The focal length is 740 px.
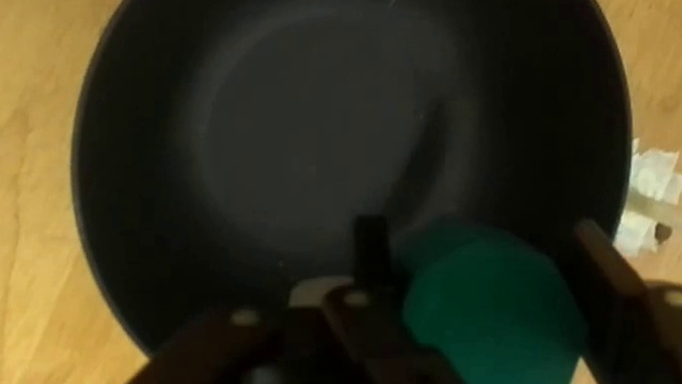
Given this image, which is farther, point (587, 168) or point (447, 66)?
point (447, 66)

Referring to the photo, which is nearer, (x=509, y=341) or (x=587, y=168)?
(x=509, y=341)

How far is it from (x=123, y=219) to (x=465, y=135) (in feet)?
0.440

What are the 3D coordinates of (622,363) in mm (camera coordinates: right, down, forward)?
(51, 31, 135)

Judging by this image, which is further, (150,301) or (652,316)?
(150,301)

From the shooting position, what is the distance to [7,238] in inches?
10.57

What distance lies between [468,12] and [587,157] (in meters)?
0.064

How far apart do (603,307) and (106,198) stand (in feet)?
0.479

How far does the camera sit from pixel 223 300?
0.264 metres

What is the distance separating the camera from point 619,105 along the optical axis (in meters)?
0.230

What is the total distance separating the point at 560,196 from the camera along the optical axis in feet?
0.852

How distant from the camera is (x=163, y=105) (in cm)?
25.3

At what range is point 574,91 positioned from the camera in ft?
0.799

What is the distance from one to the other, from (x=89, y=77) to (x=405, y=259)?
0.334 feet

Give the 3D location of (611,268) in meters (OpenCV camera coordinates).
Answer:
(0.051, 0.015, 0.141)

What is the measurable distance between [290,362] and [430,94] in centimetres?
18.6

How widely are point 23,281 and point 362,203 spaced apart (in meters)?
0.130

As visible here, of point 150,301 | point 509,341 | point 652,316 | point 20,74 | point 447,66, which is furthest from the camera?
point 447,66

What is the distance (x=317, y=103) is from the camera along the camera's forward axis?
27.8cm

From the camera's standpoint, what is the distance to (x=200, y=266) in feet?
0.864

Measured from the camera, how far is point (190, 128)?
10.47 inches

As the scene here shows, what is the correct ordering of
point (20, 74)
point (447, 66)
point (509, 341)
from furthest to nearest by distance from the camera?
point (447, 66) → point (20, 74) → point (509, 341)

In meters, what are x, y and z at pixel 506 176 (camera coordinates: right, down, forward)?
(0.063, -0.006, 0.282)
